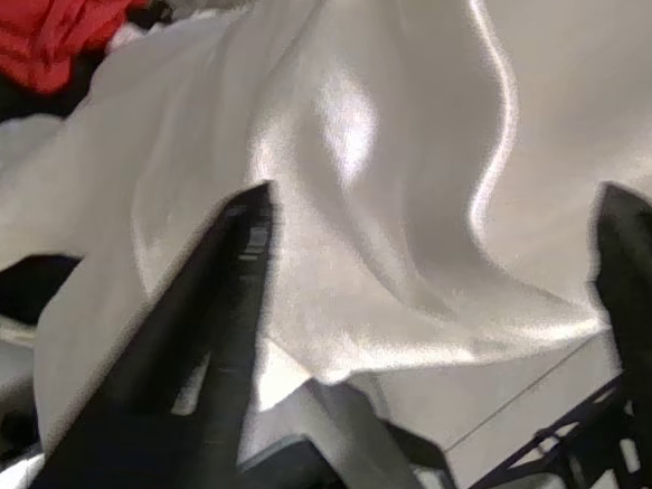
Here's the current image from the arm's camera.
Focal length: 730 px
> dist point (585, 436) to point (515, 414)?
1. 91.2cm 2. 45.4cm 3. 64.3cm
3. 64.3cm
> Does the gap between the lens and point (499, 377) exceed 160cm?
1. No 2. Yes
1. No
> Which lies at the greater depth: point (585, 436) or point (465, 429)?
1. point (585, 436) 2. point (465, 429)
2. point (465, 429)
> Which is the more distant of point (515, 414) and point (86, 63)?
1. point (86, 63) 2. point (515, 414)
2. point (515, 414)
